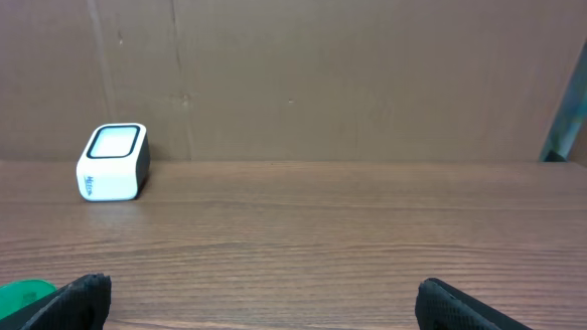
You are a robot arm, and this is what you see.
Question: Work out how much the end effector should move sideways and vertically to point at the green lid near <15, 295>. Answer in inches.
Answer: left by 7, down by 4

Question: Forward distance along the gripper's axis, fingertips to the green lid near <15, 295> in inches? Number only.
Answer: 4

